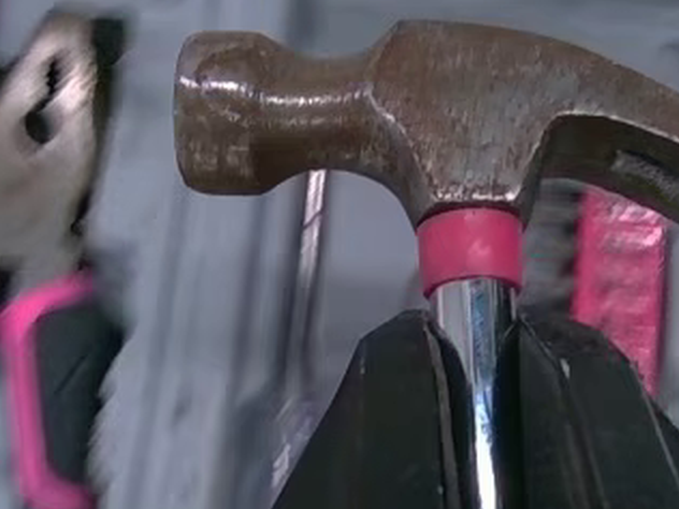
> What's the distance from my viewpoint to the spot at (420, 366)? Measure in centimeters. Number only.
8.2
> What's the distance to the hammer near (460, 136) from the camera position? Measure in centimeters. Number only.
9.9
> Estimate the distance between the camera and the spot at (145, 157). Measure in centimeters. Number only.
16.8
